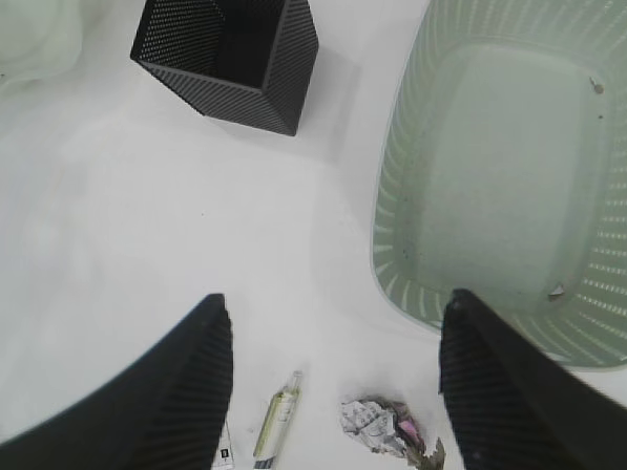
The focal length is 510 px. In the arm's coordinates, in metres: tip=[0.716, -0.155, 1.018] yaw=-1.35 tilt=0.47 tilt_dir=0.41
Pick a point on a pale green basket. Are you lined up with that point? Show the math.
Pale green basket: pixel (526, 186)
Going straight down, the gripper lands at: (358, 245)
Gap right in the image: about 0.112 m
Gap up in the image: about 0.039 m
Image right, in the arm's axes = (cos(yaw), sin(yaw)) = (cos(-1.35), sin(-1.35)) = (0.219, -0.976)
Image up, in the arm's axes = (-sin(yaw), cos(yaw)) = (0.976, 0.219)
Move = gap right * image right + gap up * image up = 0.112 * (0.219, -0.976) + 0.039 * (0.976, 0.219) = (0.063, -0.101) m
New position = tip + move = (0.716, -0.155) + (0.063, -0.101) = (0.779, -0.256) m
Distance to move = sqrt(0.063^2 + (-0.101)^2) = 0.119 m
Lined up (within 0.02 m)? 0.119 >= 0.02, so no
